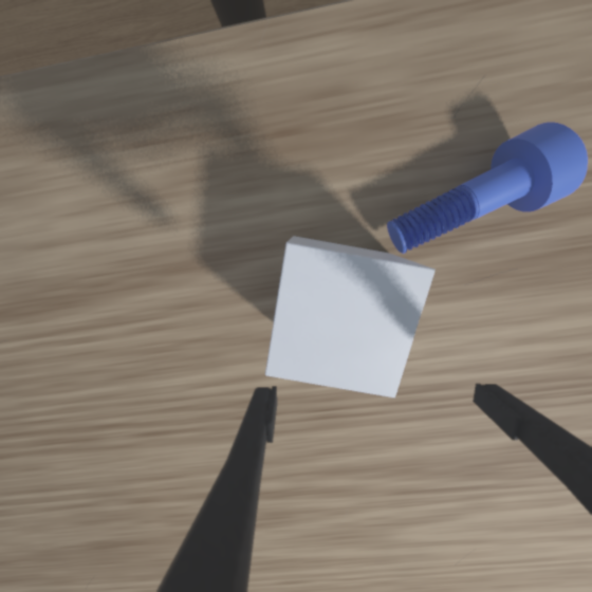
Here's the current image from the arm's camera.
<question>The spot at pixel (182,16) and the spot at pixel (259,189): which of them is farther from the lens? Use a full sentence.</question>
<answer>Looking at the spot at pixel (182,16) and the spot at pixel (259,189), the one further back is the spot at pixel (182,16).</answer>
<question>What's the depth of the block at pixel (346,316) in this frame? Use a full sentence.</question>
<answer>The camera depth at the block at pixel (346,316) is 11.4 cm.</answer>
<question>how far away is the spot at pixel (117,222) from the camera in this shot
Use a full sentence.</question>
<answer>From the lens, the spot at pixel (117,222) is about 16.8 cm away.</answer>
